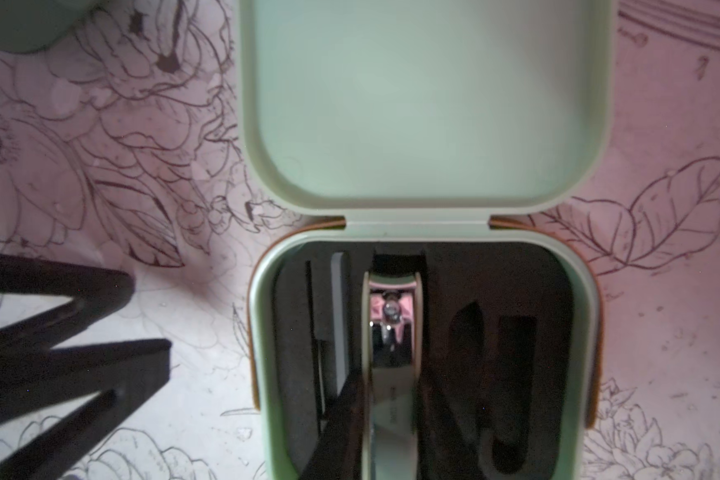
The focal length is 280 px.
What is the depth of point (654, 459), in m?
0.109
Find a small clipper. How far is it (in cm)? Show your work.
Position in the image: (392, 317)
Edges: (363, 376), (418, 376)
Size in the image = 418 - 363 = 55 px
True size ≈ 1.7 cm
Depth = focal length · true size / size in the image = 280 · 1.7 / 55 = 8.7 cm
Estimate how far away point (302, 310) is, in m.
0.095
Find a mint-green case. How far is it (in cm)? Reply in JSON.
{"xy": [425, 100], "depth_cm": 8.8}
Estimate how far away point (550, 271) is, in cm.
9.2
